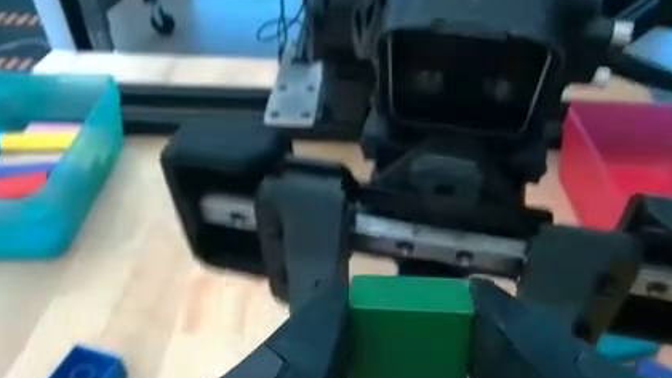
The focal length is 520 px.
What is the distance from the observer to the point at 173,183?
0.18m

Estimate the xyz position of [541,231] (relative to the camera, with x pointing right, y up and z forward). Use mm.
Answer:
(59, -12, 145)

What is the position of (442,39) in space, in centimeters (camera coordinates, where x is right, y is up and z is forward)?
(2.9, 4.0, 14.2)

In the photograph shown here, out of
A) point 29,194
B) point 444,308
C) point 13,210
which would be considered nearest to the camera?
point 444,308

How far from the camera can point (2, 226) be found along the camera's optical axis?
373 mm

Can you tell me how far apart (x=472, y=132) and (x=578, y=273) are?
5.4cm

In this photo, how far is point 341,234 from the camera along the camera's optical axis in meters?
0.15

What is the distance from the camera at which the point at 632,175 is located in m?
0.48

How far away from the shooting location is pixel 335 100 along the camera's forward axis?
0.50 meters

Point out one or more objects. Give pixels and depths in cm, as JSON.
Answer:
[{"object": "long green block", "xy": [405, 369], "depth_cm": 9.6}]

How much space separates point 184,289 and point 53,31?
88.87 inches

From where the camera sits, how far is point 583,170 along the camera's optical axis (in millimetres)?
424

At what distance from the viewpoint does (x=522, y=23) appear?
0.442 feet

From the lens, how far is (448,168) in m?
0.16

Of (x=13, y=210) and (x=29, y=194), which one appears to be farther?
(x=29, y=194)

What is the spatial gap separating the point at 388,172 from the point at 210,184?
0.06 metres

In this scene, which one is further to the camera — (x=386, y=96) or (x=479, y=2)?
(x=386, y=96)

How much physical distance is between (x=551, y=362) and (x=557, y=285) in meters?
0.08
